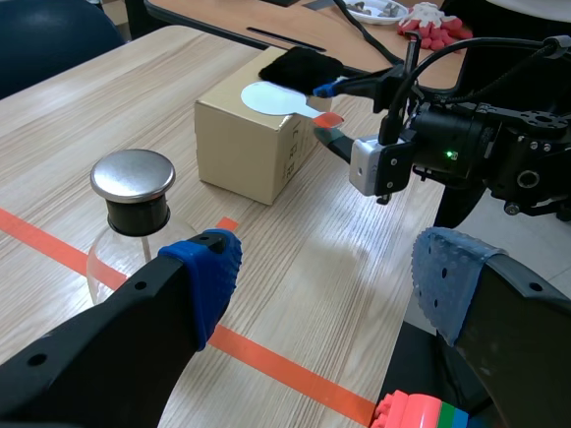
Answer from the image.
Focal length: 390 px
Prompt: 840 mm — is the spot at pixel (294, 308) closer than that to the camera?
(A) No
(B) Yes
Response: B

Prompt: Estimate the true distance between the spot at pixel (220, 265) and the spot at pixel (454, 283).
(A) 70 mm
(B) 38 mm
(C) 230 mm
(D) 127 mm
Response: A

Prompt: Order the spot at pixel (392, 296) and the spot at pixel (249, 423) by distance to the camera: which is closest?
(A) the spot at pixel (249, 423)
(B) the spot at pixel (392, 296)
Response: A

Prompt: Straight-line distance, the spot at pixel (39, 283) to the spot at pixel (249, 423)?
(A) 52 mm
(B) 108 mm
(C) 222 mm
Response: C

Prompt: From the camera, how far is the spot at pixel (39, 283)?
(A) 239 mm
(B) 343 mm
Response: B

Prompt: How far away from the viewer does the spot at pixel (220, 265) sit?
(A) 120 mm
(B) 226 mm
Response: A

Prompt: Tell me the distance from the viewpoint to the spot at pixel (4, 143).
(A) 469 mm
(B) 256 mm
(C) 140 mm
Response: A

